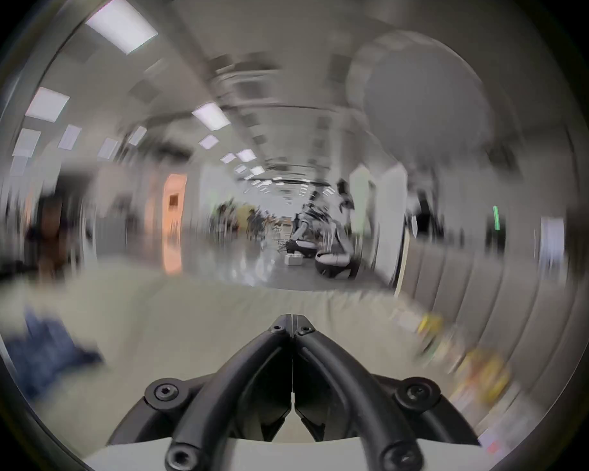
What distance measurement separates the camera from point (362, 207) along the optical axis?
149.32 inches

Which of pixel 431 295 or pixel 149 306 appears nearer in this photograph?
pixel 149 306

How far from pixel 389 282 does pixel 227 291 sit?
2.62m

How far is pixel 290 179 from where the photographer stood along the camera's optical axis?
554.1 centimetres

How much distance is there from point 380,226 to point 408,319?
3.04 metres

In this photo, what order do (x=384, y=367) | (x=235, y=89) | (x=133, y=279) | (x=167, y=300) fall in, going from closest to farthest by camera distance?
(x=384, y=367), (x=167, y=300), (x=133, y=279), (x=235, y=89)

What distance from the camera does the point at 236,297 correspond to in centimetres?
75.2

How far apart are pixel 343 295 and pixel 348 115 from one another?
439.1 cm

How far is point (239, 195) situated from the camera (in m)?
5.63

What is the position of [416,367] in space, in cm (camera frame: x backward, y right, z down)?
(-38.8, 38.7, 41.5)

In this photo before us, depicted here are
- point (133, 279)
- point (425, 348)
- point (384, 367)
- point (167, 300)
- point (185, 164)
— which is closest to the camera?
point (384, 367)

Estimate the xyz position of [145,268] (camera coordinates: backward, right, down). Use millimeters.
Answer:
(-801, -845, 185)

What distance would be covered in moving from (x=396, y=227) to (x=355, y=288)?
3.906ft

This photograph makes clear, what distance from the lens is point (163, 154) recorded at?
514.2cm

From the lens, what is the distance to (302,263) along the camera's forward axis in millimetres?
3486

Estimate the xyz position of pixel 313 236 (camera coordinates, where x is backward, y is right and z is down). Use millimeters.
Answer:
(-4355, 458, 26)

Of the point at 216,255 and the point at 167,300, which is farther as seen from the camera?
the point at 216,255

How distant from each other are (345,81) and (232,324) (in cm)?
496.7

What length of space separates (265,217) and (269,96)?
3.51 meters

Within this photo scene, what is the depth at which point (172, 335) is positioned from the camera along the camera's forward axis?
402mm

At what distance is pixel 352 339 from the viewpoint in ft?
1.82

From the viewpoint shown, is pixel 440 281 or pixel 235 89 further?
pixel 235 89

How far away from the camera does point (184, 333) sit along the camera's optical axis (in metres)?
0.43
